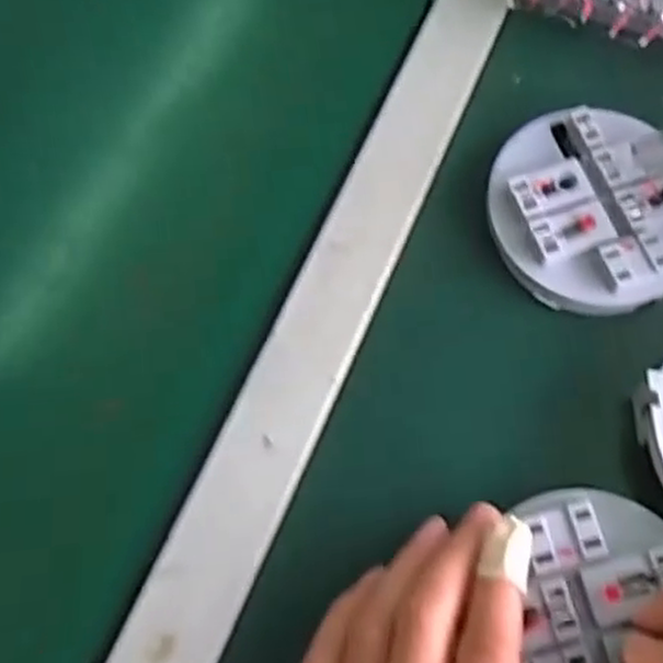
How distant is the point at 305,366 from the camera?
1.254 ft

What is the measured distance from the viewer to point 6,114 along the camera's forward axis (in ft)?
3.104

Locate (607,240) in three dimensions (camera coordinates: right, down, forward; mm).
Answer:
(129, -42, 363)

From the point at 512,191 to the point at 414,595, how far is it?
0.595ft

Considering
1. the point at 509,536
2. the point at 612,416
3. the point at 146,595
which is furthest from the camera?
the point at 612,416

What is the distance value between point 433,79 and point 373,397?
0.174 metres

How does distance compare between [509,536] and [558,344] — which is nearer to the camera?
[509,536]

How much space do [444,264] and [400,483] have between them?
0.106 meters

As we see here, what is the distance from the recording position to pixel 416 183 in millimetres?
403

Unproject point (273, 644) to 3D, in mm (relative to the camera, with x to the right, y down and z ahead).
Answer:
(-22, 128, 365)

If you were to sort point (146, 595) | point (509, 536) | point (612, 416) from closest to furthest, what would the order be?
point (509, 536)
point (146, 595)
point (612, 416)

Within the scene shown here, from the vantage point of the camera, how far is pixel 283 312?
39.0cm

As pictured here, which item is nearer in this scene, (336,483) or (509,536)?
(509,536)

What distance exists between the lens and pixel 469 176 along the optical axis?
40.3 centimetres

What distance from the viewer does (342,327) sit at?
387 millimetres

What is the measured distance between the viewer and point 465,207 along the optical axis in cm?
40.0

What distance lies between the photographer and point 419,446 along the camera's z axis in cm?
39.2

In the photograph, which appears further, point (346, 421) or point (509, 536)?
point (346, 421)

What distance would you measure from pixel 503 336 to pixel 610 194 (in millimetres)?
88

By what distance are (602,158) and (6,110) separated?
78.3 cm

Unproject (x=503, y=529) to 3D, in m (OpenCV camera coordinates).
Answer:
(0.068, 0.075, 0.322)

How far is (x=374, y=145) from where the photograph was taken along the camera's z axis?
414 millimetres

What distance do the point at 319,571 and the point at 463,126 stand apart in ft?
0.742
